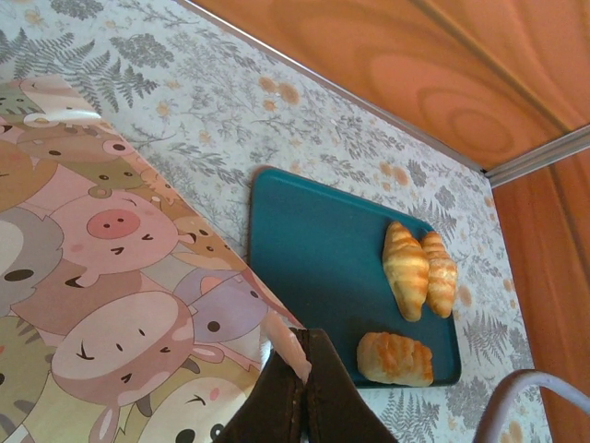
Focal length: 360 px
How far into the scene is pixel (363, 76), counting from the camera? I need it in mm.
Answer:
About 680 millimetres
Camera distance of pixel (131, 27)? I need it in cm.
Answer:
About 44.7 centimetres
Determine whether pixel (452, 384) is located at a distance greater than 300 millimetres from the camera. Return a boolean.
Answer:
True
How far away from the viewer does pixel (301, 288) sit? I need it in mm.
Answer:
About 453 millimetres
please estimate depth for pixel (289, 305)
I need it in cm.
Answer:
About 43.3 centimetres
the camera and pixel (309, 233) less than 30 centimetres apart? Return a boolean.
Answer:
False
